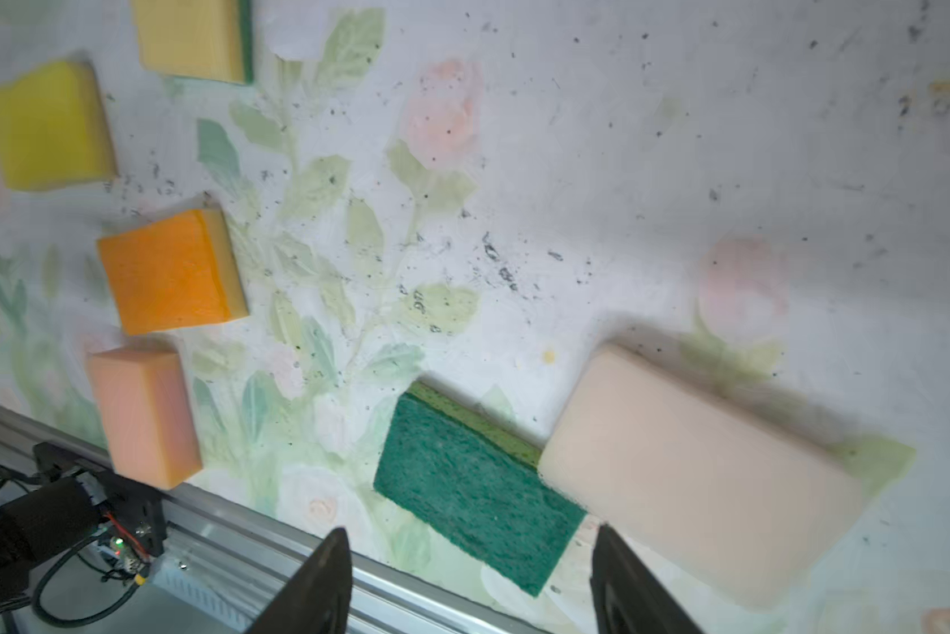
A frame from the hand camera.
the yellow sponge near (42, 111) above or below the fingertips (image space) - above
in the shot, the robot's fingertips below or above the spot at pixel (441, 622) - above
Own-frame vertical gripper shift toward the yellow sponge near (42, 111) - up
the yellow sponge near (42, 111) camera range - 27.3 cm
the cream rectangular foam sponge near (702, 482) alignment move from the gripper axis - 10.0 cm to the right, then 3.9 cm down
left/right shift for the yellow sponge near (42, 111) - 30.3 cm to the left
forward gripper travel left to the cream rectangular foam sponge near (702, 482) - 5.5 cm
